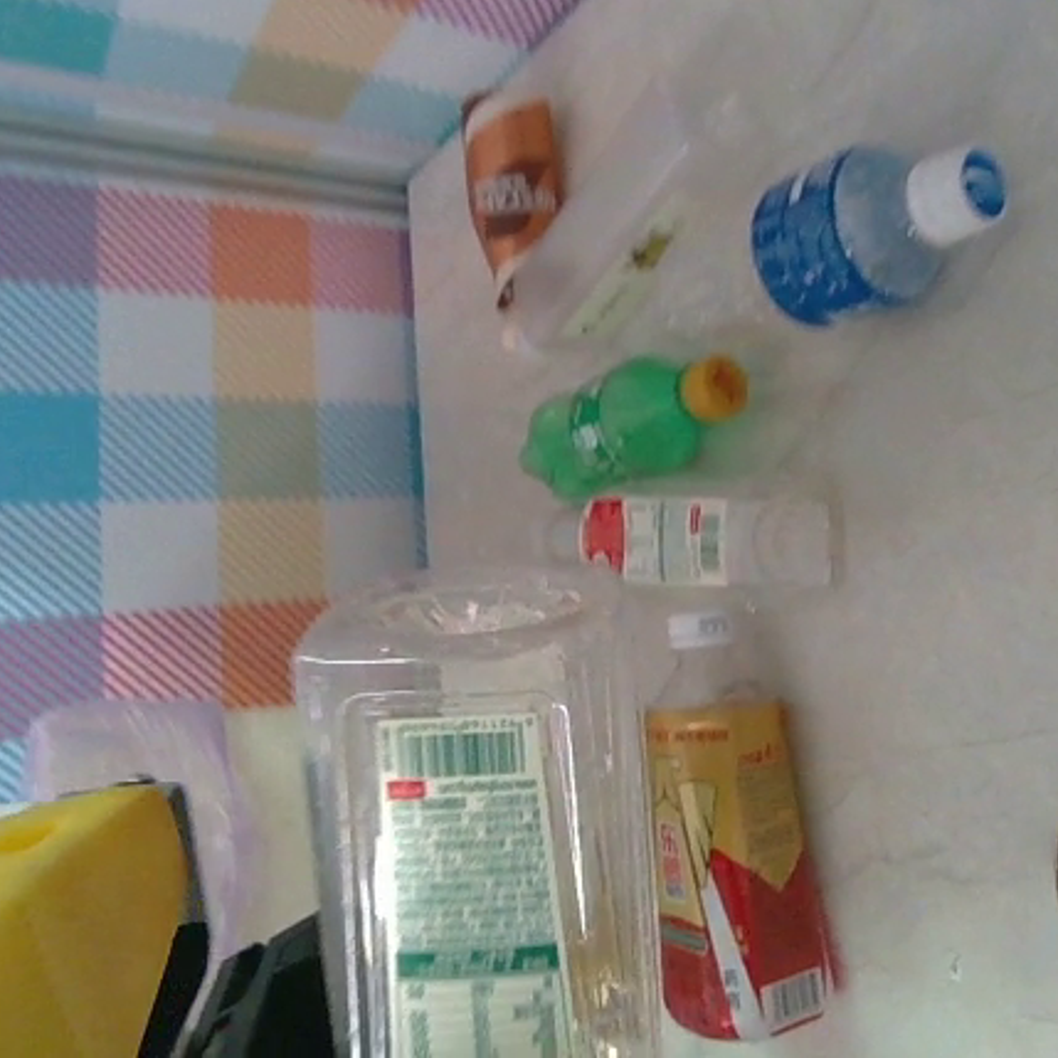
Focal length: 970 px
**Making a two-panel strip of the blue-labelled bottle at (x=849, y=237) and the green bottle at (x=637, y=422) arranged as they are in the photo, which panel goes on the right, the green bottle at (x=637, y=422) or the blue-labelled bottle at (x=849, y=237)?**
the blue-labelled bottle

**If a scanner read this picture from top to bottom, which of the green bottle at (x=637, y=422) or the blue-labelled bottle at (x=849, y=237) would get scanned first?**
the blue-labelled bottle

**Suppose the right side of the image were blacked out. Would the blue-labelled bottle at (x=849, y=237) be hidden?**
yes

